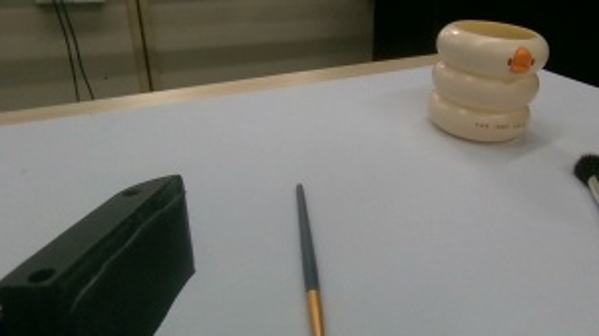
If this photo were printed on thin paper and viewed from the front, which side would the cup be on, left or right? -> Right
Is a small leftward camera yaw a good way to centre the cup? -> No
